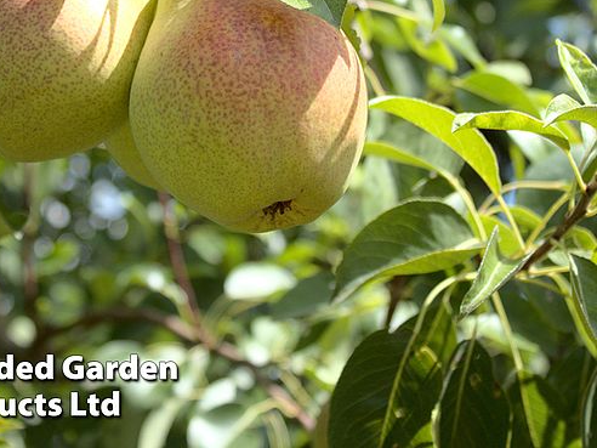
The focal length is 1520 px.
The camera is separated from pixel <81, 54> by 18.9in.
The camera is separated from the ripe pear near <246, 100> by 18.3in.
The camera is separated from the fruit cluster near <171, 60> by 18.8in.
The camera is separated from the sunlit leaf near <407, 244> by 22.1in.
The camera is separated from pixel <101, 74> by 19.1in.
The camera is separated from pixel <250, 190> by 18.5in.
